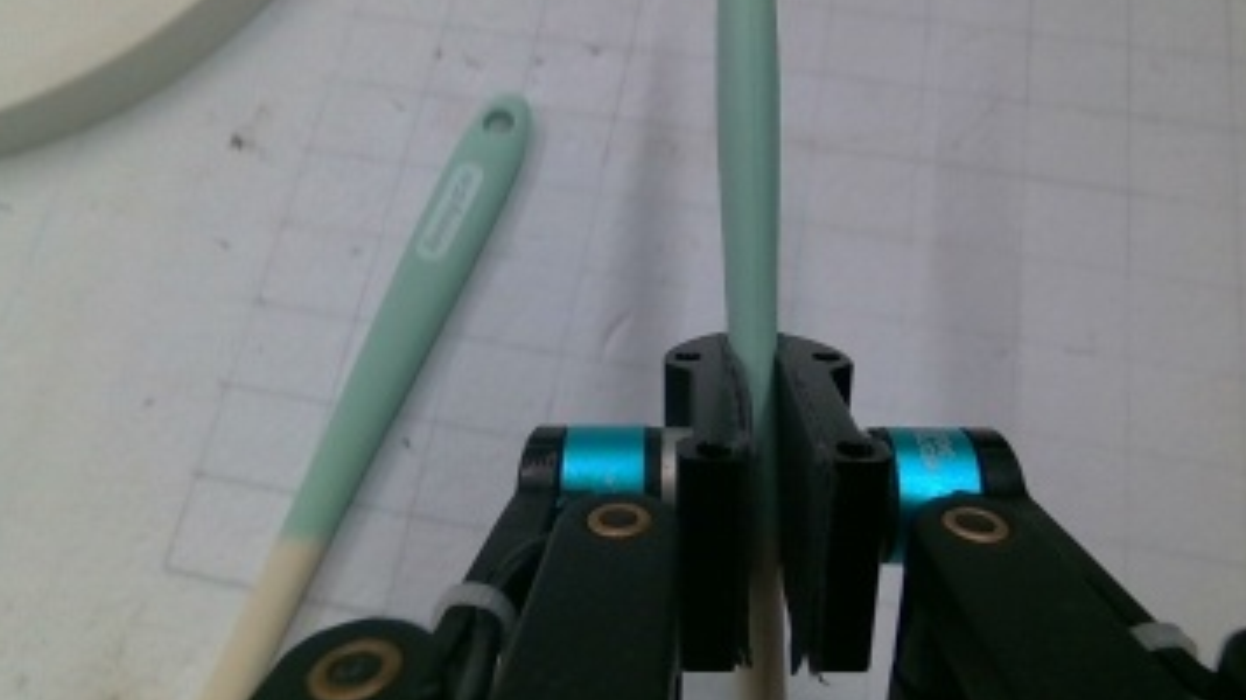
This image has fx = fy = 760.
I'm curious how long the mint-green handle seen at (477, 180) is.
1: 7 centimetres
2: 11 centimetres
2
What's the depth to the mint-green handle seen at (477, 180)?
1: 17 centimetres
2: 9 centimetres
1
